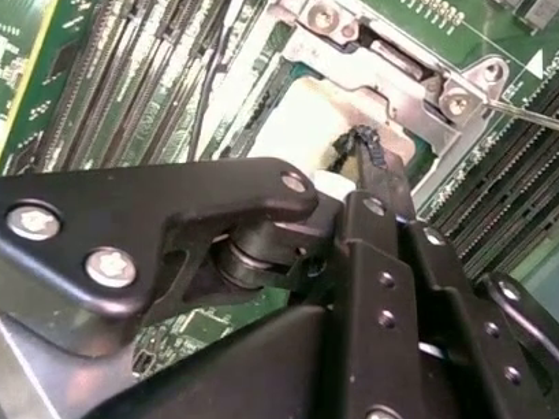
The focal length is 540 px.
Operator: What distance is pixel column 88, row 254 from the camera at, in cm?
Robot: 7.5cm
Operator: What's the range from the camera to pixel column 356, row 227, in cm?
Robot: 11.1cm
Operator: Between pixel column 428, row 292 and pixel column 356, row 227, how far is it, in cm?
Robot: 2.0cm
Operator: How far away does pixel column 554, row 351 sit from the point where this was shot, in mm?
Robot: 106mm
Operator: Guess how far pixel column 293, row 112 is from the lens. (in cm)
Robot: 15.9cm
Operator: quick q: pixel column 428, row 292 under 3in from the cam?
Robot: no
